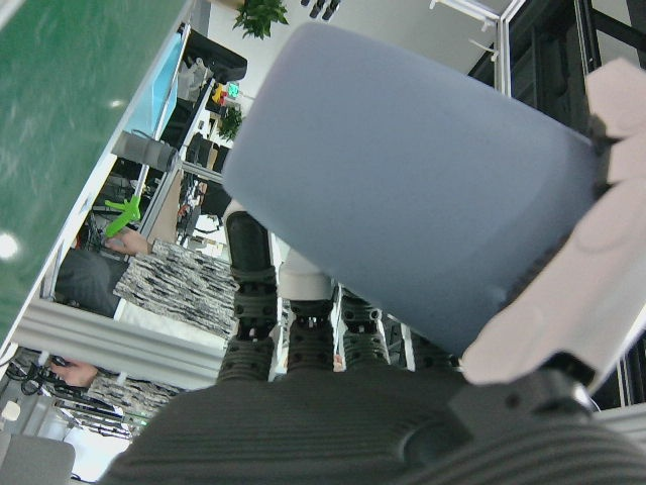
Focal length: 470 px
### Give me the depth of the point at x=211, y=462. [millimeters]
92 millimeters

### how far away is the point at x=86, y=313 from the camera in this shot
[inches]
25.5 inches

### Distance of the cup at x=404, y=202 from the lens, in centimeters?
9.7 centimeters

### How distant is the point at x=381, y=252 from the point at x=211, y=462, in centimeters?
5.5 centimeters

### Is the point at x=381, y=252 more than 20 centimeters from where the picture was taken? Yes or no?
no

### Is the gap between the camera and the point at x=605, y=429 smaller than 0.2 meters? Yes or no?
yes

